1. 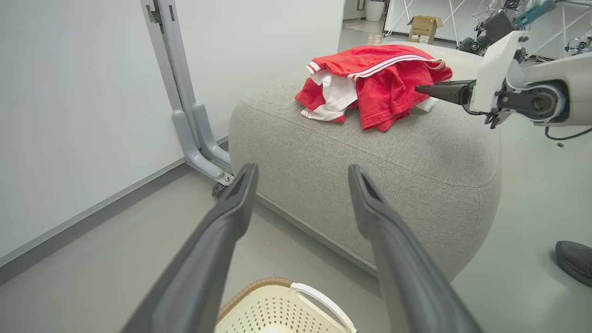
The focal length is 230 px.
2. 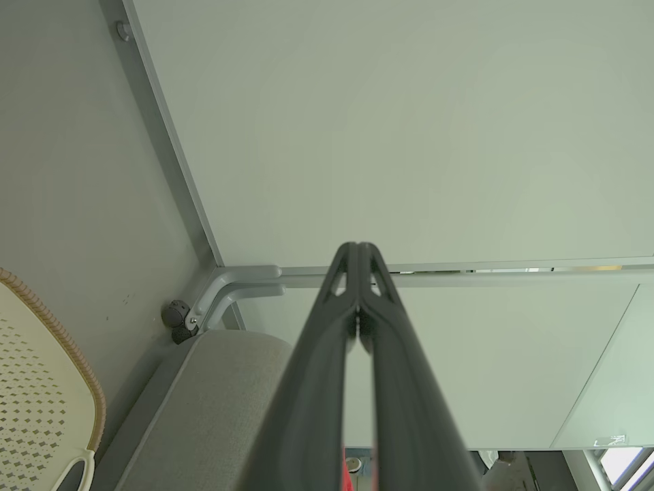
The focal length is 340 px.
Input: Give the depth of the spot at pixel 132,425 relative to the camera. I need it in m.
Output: 0.61
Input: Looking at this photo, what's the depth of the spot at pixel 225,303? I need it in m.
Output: 0.96
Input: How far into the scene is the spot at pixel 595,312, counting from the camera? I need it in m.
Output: 0.89
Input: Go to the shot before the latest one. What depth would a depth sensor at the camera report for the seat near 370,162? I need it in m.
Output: 0.36
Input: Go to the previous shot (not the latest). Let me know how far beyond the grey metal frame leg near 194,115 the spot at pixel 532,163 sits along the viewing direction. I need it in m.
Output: 0.23
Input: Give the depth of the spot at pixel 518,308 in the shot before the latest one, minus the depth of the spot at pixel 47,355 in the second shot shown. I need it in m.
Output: 0.07
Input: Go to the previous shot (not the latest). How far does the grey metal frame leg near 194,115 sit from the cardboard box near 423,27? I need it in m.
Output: 3.16
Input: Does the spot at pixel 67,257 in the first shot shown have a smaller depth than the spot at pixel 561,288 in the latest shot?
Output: Yes.
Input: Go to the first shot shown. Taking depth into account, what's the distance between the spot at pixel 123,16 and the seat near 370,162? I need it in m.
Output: 0.60
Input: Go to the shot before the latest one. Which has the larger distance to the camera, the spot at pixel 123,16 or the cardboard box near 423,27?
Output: cardboard box near 423,27
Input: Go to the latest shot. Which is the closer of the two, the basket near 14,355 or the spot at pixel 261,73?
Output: basket near 14,355
